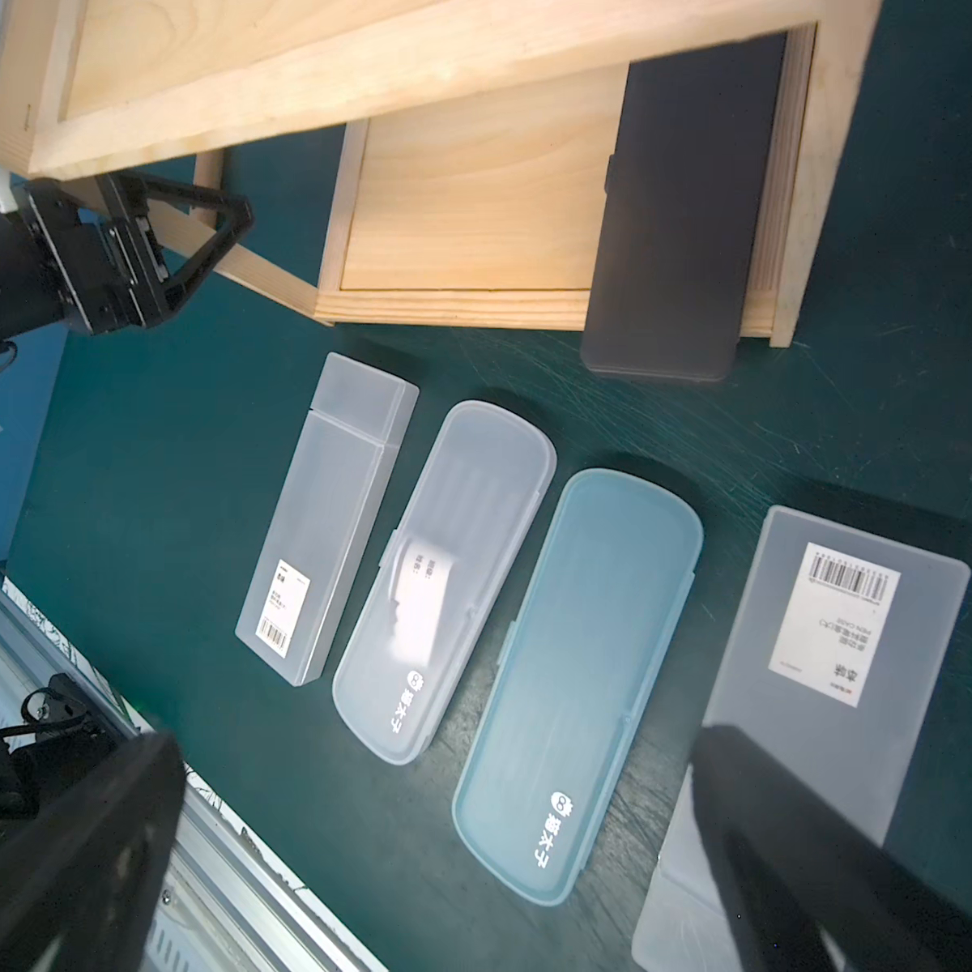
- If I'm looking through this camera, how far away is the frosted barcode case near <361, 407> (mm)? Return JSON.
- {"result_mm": 384}
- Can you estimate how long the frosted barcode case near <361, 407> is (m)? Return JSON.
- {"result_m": 0.214}
